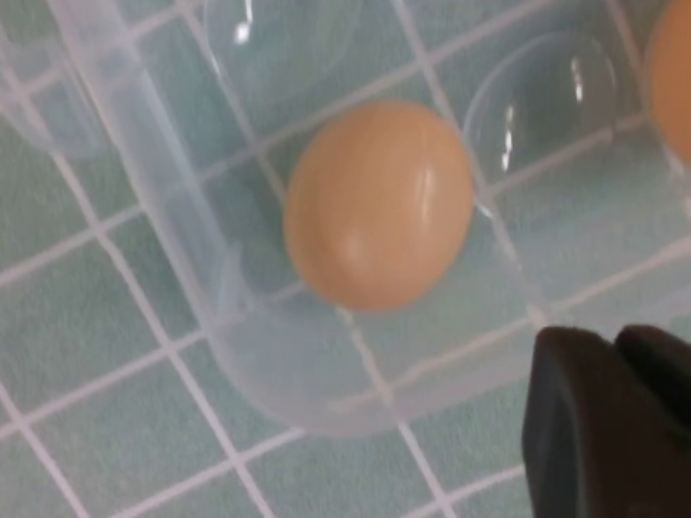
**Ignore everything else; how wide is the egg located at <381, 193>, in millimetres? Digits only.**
48

